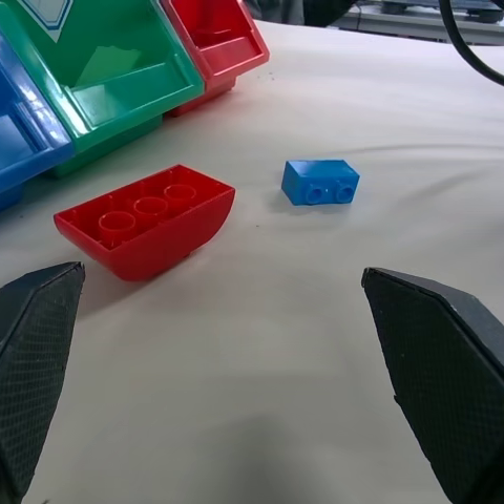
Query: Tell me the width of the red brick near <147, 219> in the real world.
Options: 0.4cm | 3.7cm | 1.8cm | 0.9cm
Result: 3.7cm
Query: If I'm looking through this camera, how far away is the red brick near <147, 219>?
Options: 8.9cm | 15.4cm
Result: 15.4cm
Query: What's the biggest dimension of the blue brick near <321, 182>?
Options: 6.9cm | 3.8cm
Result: 3.8cm
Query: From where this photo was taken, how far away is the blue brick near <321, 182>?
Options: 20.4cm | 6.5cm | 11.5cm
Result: 20.4cm
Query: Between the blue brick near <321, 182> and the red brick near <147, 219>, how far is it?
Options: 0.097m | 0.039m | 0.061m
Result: 0.097m
